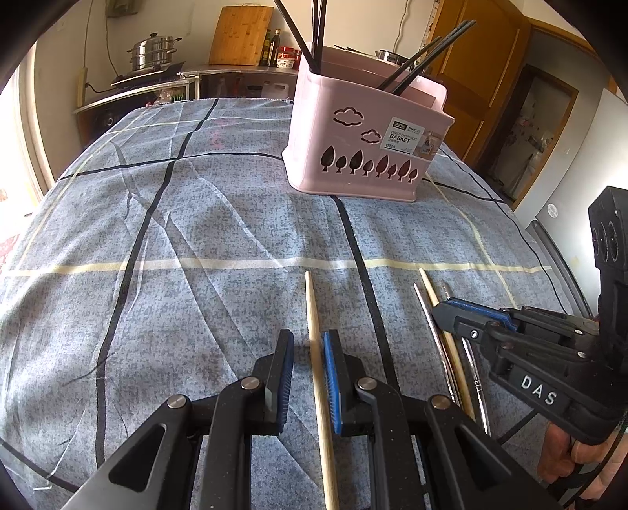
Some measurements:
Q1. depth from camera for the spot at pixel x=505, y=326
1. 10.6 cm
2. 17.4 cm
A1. 1.

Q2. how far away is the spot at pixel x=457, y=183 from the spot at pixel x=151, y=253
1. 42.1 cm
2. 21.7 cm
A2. 1.

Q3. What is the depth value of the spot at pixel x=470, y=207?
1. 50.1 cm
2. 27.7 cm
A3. 2.

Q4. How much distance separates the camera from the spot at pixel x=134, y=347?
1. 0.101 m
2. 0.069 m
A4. 1.

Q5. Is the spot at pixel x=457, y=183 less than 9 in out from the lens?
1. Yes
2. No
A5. 2.

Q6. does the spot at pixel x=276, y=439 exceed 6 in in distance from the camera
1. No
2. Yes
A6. 1.

